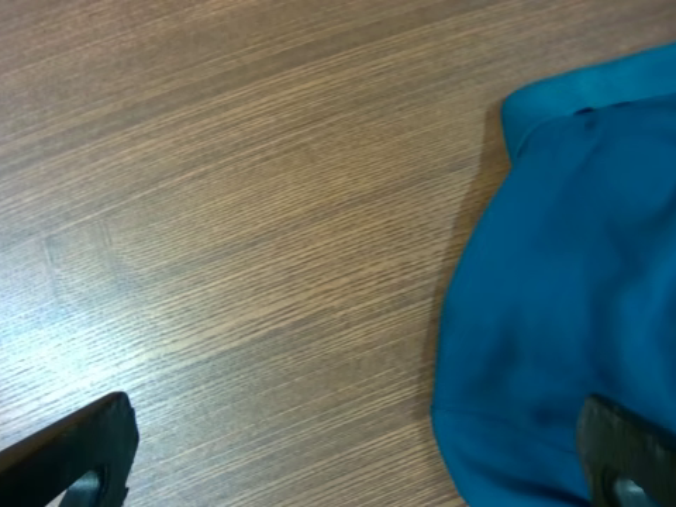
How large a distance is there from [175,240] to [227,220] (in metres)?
0.033

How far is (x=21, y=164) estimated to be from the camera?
28.9cm

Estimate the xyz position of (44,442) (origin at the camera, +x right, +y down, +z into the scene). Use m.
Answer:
(-0.046, 0.029, 0.073)

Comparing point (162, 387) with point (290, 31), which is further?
point (290, 31)

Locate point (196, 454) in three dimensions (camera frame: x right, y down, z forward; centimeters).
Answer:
(-8.0, 11.4, 26.1)

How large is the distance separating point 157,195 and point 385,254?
0.144 metres

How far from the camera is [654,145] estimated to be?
10.72 inches

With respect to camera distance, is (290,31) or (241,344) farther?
(290,31)

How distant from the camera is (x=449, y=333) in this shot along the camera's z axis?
0.263 meters

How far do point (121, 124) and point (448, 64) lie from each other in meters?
0.212

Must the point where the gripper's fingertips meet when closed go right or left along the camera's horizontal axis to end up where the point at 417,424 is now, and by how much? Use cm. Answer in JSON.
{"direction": "right", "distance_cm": 4.2}

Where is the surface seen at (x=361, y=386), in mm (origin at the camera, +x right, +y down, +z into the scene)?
(14, 77, 265)

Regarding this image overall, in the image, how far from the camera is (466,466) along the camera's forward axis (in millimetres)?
250

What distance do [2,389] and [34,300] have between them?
5.2 centimetres

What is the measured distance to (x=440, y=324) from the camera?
266 millimetres

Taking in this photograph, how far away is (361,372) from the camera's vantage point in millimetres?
266

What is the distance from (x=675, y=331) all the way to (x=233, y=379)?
262mm

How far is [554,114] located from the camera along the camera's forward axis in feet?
0.921

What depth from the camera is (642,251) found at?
26.4 cm

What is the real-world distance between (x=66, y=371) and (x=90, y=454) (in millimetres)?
221

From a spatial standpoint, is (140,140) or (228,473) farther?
(140,140)

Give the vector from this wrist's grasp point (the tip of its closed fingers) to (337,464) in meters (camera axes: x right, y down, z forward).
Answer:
(-0.004, 0.086, 0.164)

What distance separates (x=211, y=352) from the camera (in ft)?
0.884

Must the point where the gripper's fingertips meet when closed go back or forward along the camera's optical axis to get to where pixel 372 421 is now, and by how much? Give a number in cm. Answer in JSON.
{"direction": "forward", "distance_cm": 16.7}

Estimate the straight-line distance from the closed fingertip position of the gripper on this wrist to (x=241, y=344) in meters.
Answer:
0.186
